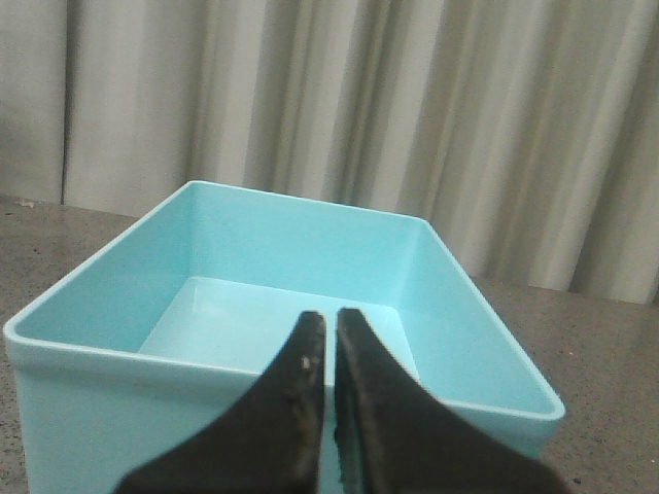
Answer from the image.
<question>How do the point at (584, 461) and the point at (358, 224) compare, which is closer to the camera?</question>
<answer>the point at (584, 461)</answer>
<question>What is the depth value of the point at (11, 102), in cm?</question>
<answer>around 62.4 centimeters</answer>
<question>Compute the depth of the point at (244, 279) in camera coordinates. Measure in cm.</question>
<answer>around 51.9 centimeters</answer>
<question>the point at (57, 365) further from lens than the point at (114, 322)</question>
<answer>no</answer>
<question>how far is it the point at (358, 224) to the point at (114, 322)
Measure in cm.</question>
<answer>around 25.3 centimeters</answer>
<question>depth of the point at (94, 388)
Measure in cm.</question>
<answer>around 20.7 centimeters</answer>
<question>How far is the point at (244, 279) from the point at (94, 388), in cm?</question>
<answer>around 31.2 centimeters</answer>
